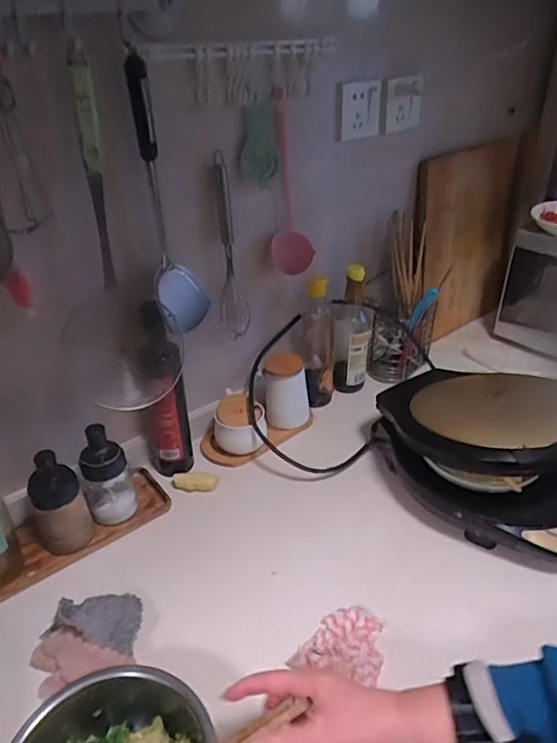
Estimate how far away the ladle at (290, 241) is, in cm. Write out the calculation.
Edge pixels: (282, 87), (282, 272)
Real size ≈ 27.2 cm
Size in the image = 272 - 87 = 185 px
Focal length ≈ 520 px
Depth = focal length × real size / size in the image = 520 × 27.2 / 185 = 76.5 cm
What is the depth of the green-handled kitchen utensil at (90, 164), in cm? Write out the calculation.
Edge pixels: (75, 38), (112, 288)
Real size ≈ 28.1 cm
Size in the image = √((112 - 75)² + (288 - 38)²) = 253 px
Depth = focal length × real size / size in the image = 520 × 28.1 / 253 = 57.8 cm
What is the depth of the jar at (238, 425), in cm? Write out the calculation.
Edge pixels: (240, 392), (240, 456)
Real size ≈ 10.4 cm
Size in the image = 456 - 392 = 64 px
Depth = focal length × real size / size in the image = 520 × 10.4 / 64 = 84.5 cm
